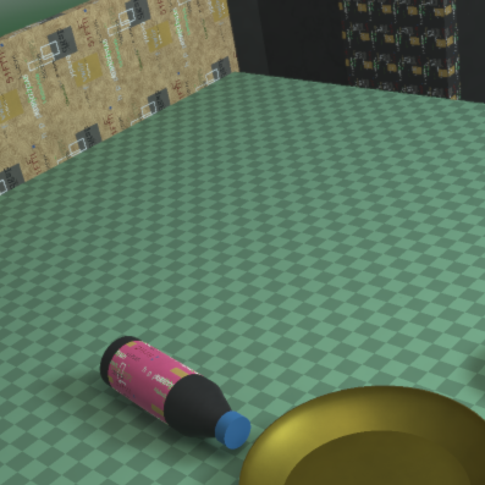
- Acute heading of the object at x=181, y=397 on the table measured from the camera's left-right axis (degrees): 49 deg
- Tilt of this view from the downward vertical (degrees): 62 deg
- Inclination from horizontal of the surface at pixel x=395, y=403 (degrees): 43 deg
